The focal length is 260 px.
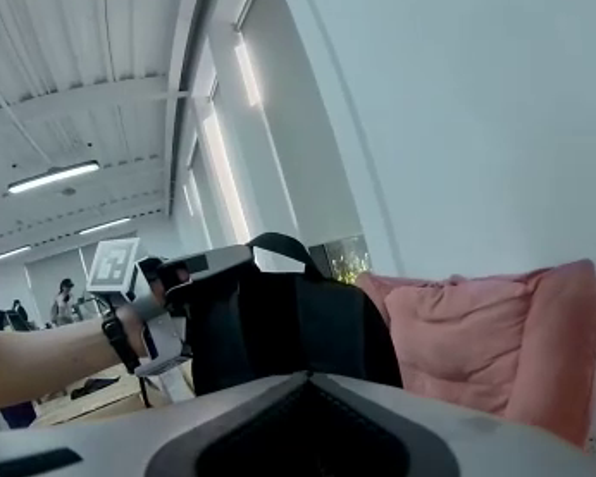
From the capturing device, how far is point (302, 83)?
119.2 cm

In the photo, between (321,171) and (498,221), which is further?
(321,171)

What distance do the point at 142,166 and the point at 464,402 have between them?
4.749 metres

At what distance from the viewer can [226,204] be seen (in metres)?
2.444

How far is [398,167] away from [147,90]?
9.074ft

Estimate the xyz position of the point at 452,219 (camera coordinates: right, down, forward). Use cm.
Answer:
(36.9, -4.8, 56.4)

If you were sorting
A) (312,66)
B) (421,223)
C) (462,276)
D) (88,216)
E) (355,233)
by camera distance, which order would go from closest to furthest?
(462,276) → (421,223) → (312,66) → (355,233) → (88,216)

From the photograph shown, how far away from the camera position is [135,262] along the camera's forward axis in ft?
0.878

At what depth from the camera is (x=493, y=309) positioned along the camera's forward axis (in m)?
0.436

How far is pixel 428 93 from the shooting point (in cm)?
52.4

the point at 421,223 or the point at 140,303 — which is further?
the point at 421,223

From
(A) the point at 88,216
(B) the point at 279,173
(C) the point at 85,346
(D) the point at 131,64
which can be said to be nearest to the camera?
(C) the point at 85,346

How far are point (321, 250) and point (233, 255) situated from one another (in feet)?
4.736

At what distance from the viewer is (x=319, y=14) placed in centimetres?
72.3

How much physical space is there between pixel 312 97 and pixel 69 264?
563.2cm

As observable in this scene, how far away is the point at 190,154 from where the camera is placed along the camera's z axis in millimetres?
3426

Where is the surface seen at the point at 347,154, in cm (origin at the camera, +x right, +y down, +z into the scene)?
(15.4, -26.9, 79.5)

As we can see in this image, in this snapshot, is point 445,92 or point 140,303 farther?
point 445,92

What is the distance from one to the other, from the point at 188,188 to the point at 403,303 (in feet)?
12.945

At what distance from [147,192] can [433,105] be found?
4713 mm

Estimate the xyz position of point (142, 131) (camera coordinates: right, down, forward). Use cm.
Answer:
(-217.0, -149.6, 320.2)

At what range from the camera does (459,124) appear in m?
0.484

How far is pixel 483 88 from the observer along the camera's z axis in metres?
0.413
